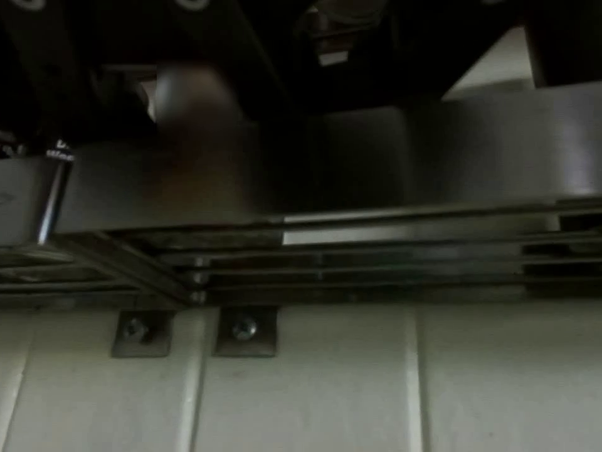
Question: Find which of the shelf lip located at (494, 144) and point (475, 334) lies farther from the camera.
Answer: point (475, 334)

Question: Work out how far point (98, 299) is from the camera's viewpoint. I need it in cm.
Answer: 19.4

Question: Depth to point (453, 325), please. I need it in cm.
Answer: 16.0

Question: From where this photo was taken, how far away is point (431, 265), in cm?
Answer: 15.4

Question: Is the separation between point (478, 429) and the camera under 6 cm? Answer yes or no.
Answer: no

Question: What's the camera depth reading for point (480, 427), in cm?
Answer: 14.7

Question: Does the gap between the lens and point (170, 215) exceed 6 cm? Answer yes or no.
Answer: yes

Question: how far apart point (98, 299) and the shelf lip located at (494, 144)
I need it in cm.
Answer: 16.7

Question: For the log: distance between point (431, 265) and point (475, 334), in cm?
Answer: 2.9

